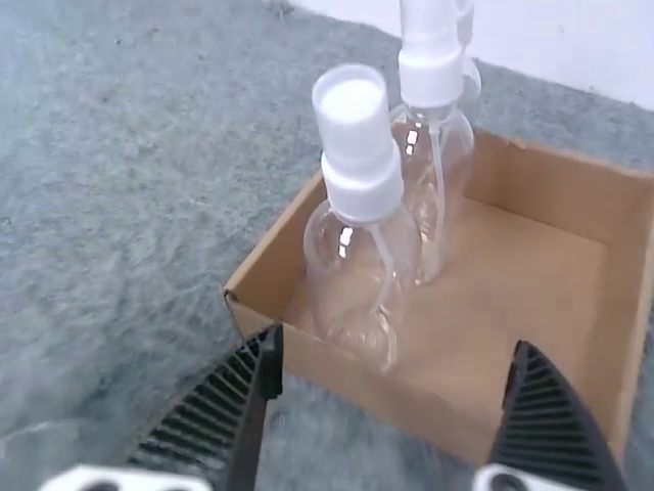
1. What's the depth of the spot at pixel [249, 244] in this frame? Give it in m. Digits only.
0.268
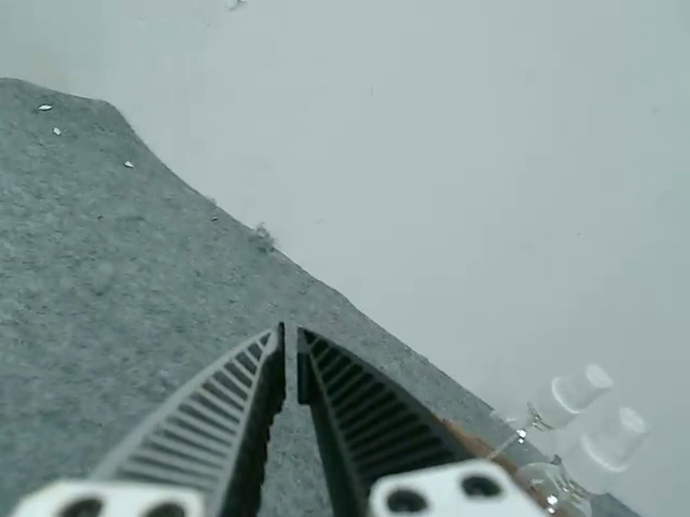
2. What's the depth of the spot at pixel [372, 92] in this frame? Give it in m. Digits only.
0.512
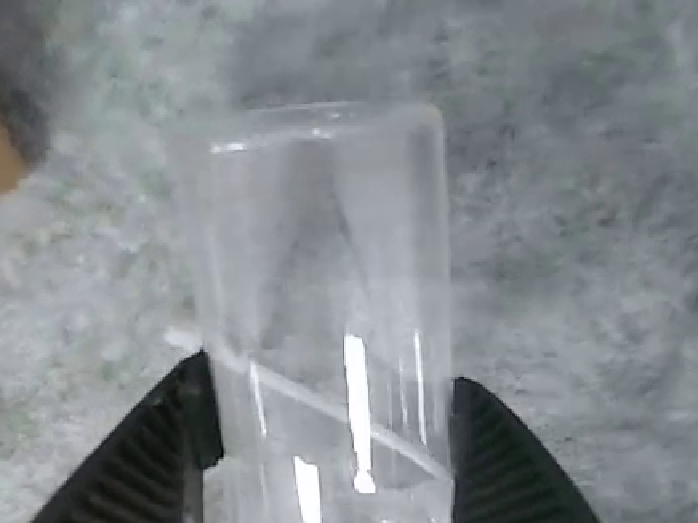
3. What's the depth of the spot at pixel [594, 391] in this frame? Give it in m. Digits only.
0.142
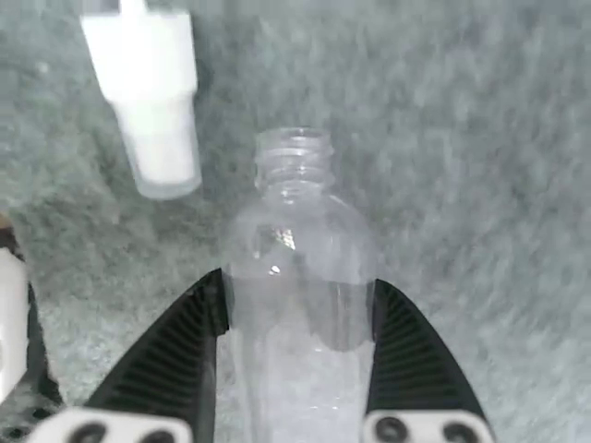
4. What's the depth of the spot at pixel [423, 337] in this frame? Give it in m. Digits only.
0.105
